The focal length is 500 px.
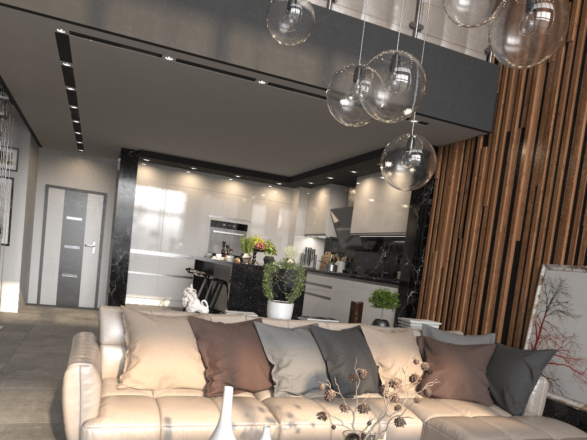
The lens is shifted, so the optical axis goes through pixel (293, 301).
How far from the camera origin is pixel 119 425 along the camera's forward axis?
2489 mm

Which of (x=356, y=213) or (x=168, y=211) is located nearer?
(x=356, y=213)

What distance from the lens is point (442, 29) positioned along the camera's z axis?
4.44 m

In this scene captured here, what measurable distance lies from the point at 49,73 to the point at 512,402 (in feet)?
15.4

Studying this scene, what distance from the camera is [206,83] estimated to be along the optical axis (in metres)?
4.24

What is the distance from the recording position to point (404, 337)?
12.4 feet

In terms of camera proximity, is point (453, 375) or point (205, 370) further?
point (453, 375)

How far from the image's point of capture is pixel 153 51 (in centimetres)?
367

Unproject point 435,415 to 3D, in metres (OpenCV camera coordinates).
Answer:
(0.91, 0.73, 3.21)

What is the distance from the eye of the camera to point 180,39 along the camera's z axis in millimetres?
3582

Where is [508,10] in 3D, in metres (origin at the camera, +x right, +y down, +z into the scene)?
(0.67, -0.91, 1.56)

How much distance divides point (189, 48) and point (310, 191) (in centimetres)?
524

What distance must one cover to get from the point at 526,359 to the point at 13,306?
704cm

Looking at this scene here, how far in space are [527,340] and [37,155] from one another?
7.91 metres

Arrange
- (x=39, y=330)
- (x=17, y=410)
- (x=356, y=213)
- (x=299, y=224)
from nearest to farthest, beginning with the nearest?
(x=17, y=410)
(x=39, y=330)
(x=356, y=213)
(x=299, y=224)

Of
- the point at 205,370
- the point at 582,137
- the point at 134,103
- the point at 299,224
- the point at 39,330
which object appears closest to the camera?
the point at 205,370

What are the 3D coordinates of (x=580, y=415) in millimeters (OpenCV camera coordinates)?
(1968, 781, 3435)

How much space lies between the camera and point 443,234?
203 inches

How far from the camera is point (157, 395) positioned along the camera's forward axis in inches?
116

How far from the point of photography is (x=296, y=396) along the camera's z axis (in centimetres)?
327

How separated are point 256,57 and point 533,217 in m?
2.56

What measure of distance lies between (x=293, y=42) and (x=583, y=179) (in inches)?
111

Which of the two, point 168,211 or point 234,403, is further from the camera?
point 168,211
